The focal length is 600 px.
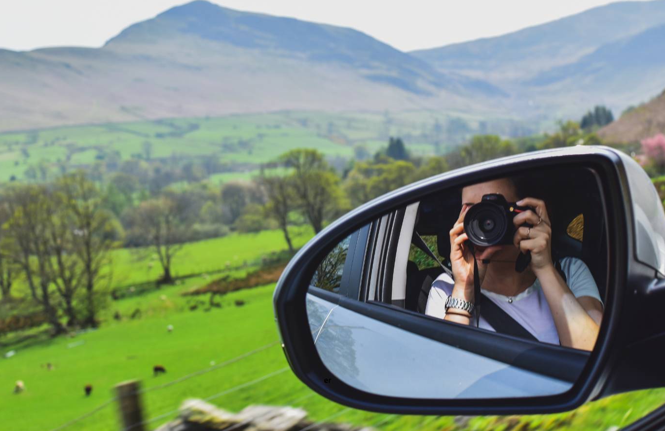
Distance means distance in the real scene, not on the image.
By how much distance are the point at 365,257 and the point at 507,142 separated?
58.2 metres

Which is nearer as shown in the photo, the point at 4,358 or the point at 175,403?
the point at 175,403

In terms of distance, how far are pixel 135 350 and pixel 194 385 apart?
21.5 m

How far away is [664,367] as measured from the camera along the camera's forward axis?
997 millimetres

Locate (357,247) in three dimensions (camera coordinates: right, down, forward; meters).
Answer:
(0.05, 0.07, 1.32)

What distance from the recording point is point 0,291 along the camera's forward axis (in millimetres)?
50071

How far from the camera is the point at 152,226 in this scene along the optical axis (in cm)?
6536

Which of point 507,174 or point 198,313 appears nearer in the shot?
point 507,174

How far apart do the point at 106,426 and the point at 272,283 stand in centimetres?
3607

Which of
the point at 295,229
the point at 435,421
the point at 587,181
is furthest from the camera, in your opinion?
the point at 295,229

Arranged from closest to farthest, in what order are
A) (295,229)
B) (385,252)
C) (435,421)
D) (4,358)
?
1. (385,252)
2. (435,421)
3. (4,358)
4. (295,229)

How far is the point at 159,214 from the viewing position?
66.4m

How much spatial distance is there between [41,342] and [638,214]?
54796 mm

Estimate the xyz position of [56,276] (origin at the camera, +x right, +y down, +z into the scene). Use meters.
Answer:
(-22.38, 4.91, 48.57)

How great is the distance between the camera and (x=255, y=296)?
55564 millimetres

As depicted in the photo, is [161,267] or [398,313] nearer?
[398,313]

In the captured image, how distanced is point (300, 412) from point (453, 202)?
2952mm

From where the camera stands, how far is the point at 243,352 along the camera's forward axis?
32736mm

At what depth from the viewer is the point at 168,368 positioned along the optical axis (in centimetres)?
3656

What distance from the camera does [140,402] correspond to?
3052mm

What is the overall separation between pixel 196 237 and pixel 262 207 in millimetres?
19777

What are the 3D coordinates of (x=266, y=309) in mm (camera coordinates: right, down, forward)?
(-5353, 7587, 48454)

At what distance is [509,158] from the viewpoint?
1.05 meters
